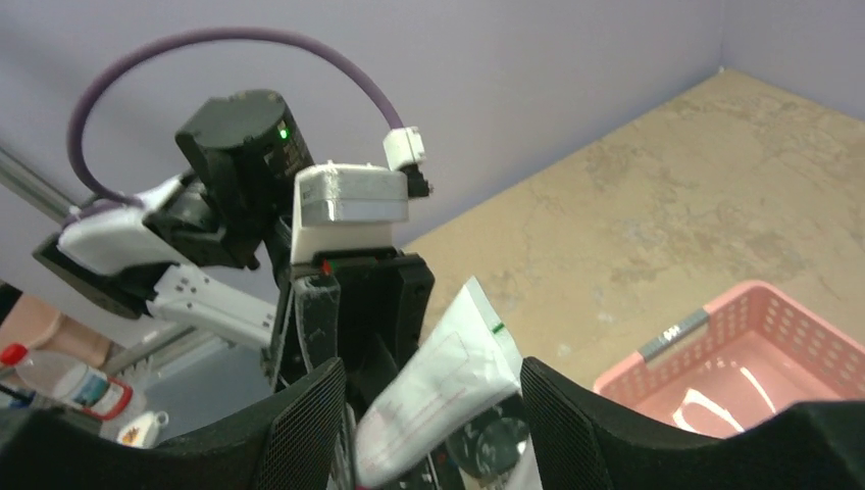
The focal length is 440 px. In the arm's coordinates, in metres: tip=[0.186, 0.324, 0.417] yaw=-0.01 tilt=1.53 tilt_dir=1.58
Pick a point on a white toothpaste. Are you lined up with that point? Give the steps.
White toothpaste: at (458, 377)
Spot straight below the gripper: (479, 418)
Gap right in the picture: about -0.006 m
Gap up in the picture: about 0.016 m
Picture right, in the arm's axes = (cos(yaw), sin(yaw)) = (cos(-0.01), sin(-0.01)) = (1.000, -0.010)
Picture up, in the arm's axes = (-sin(yaw), cos(yaw)) = (0.010, 1.000)
Move = gap right * picture right + gap up * picture up = -0.006 * (1.000, -0.010) + 0.016 * (0.010, 1.000) = (-0.006, 0.016) m
New position = tip + move = (0.186, 0.324) + (-0.006, 0.016) = (0.180, 0.340) m
Length of the move = sqrt((-0.006)^2 + 0.016^2) = 0.017 m
Lined up (within 0.02 m)? 0.017 < 0.02, so yes
